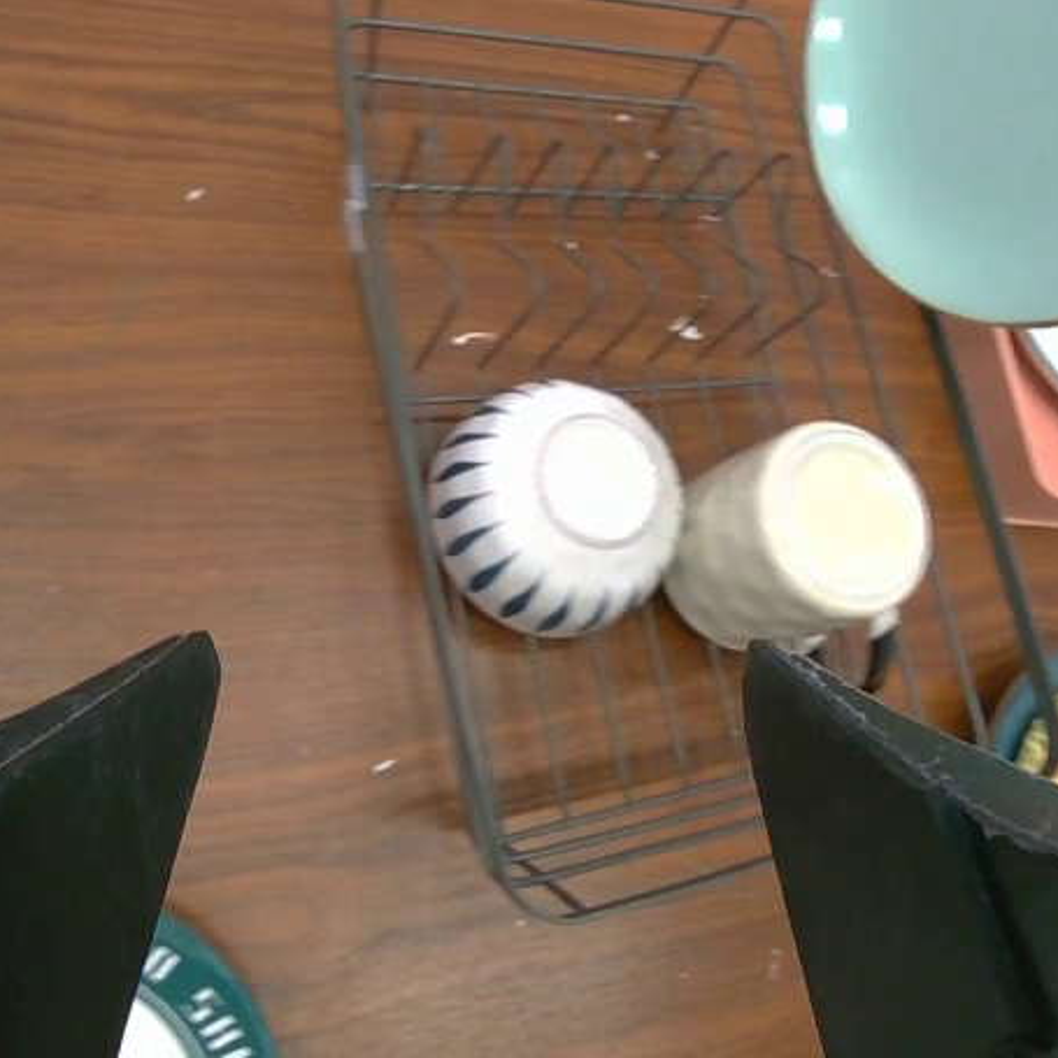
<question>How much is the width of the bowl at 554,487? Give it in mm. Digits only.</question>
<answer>105</answer>
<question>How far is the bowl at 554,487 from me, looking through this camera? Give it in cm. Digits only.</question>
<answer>35.6</answer>
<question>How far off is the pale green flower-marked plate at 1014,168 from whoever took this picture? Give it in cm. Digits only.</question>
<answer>31.2</answer>
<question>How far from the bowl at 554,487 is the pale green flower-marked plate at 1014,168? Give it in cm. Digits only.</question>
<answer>19.8</answer>
